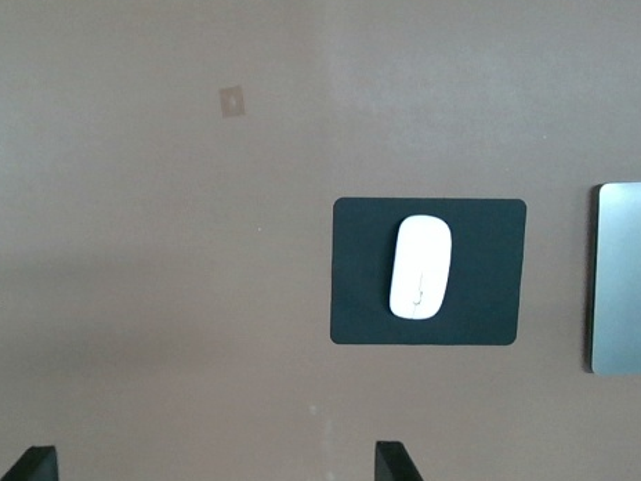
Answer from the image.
the mouse width, estimated: 5.9 centimeters.
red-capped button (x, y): Not in frame.
